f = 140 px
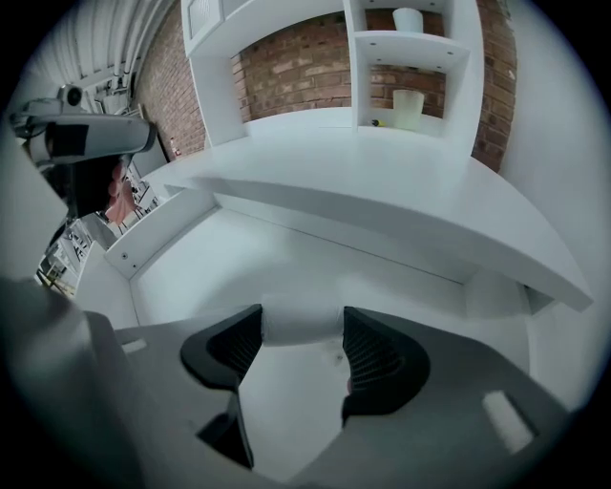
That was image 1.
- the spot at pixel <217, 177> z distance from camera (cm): 10.4
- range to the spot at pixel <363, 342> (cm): 6.7
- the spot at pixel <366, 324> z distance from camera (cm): 6.6
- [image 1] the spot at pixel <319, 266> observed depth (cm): 18.6
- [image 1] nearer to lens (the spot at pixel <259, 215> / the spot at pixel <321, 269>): spot at pixel <321, 269>
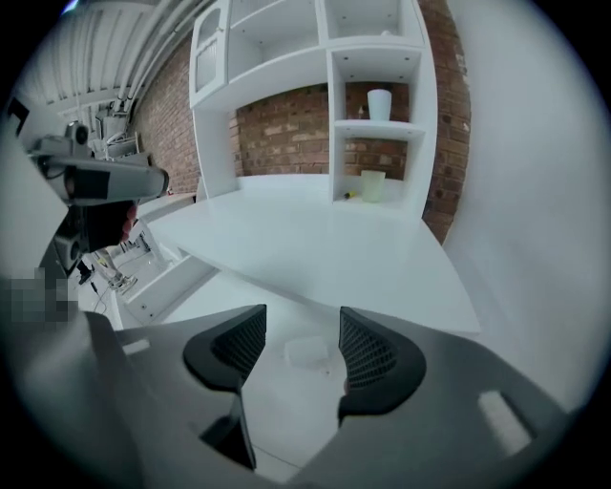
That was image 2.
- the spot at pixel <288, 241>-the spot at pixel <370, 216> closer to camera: spot at pixel <288, 241>
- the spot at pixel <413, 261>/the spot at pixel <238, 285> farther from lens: spot at pixel <238, 285>
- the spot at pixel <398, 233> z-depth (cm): 30.0
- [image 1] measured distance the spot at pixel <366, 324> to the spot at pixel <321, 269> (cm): 11.8
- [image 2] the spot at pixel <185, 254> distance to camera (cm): 33.1
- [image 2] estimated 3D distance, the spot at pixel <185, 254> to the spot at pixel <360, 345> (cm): 45.2
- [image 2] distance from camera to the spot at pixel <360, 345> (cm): 6.9
